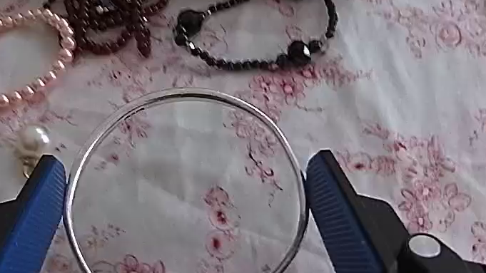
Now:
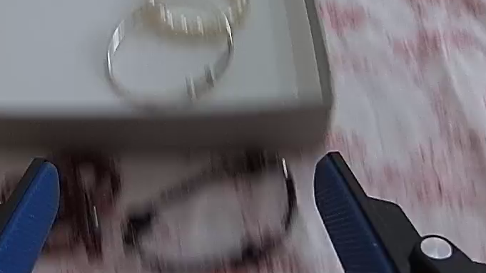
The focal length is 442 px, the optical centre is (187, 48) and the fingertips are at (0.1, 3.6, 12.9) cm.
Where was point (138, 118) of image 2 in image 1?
out of view
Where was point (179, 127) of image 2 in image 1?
out of view
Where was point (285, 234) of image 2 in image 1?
[327, 45]
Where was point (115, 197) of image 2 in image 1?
[164, 5]
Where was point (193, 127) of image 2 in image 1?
out of view
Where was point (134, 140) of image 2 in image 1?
out of view
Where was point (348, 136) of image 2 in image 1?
out of view
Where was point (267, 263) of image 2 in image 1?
[310, 67]
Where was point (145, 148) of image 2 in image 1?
out of view
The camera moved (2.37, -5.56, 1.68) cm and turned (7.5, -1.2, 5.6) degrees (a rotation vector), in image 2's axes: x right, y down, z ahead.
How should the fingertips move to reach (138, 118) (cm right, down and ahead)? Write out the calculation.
Match in image 1: out of view, so can't triangulate
Depth ≈ 17.1 cm
Right of the camera = (x - centre x) * depth / focal length = (138 - 187) * 17.1 / 442 = -1.9 cm
Down from the camera = (y - centre y) * depth / focal length = (118 - 48) * 17.1 / 442 = 2.7 cm
Offset = (right, down, depth) - fingertips = (-1.9, 2.7, 17.1) - (0.1, 3.6, 12.9) = (-2.0, -0.9, 4.2) cm
Is that point where the fingertips would close? no
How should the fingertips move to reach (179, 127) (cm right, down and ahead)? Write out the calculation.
Match in image 1: out of view, so can't triangulate
Depth ≈ 17.3 cm
Right of the camera = (x - centre x) * depth / focal length = (179 - 187) * 17.3 / 442 = -0.3 cm
Down from the camera = (y - centre y) * depth / focal length = (127 - 48) * 17.3 / 442 = 3.1 cm
Offset = (right, down, depth) - fingertips = (-0.3, 3.1, 17.3) - (0.1, 3.6, 12.9) = (-0.4, -0.5, 4.4) cm
Is that point where the fingertips would close? no
